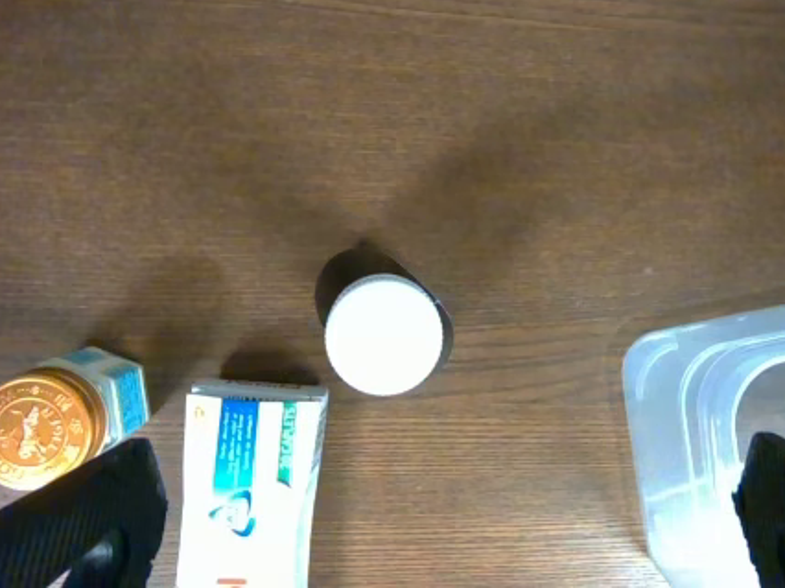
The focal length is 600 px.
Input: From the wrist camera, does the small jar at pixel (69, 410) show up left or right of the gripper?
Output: Left.
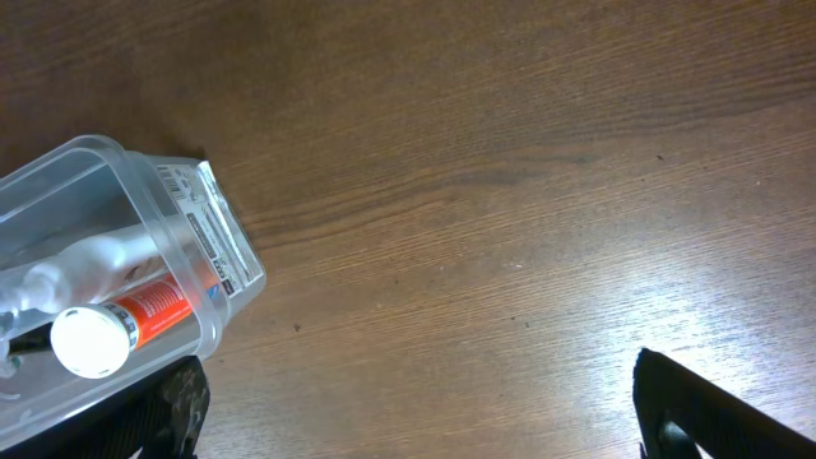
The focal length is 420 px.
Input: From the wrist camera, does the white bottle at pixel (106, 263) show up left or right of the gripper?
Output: Left.
